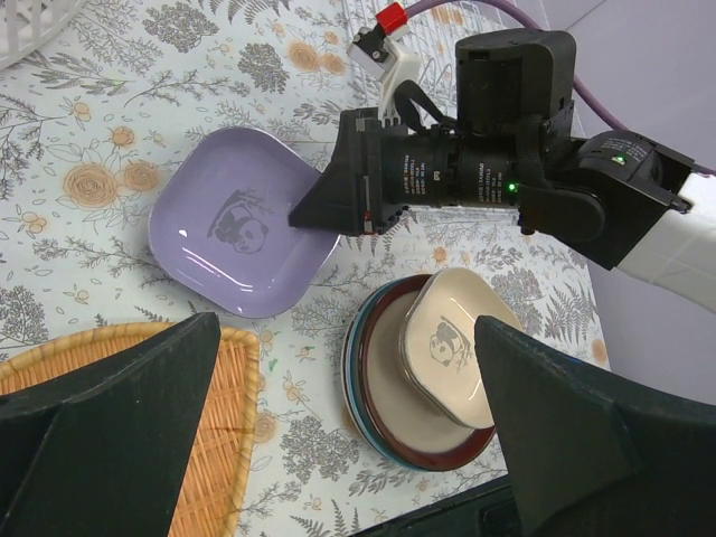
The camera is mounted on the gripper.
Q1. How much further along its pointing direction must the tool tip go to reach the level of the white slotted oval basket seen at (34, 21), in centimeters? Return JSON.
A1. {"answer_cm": 29.3}

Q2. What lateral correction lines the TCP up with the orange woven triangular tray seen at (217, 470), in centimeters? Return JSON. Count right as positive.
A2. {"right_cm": -10.4}

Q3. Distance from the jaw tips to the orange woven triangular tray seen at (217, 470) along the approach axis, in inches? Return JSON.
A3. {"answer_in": 0.7}

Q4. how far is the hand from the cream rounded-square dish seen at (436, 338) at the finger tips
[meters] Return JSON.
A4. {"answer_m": 0.338}

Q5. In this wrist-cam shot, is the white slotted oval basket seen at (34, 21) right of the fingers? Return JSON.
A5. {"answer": false}

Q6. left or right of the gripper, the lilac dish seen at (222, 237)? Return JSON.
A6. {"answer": "left"}

